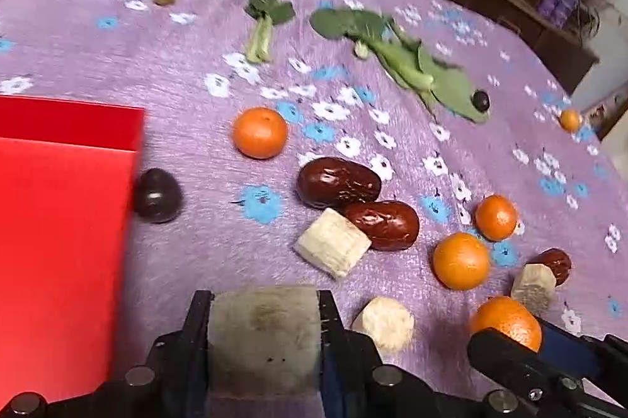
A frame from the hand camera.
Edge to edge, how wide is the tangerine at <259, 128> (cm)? 3.3
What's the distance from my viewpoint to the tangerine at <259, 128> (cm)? 22.7
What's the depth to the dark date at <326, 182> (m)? 0.208
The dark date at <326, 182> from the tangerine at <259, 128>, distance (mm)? 53
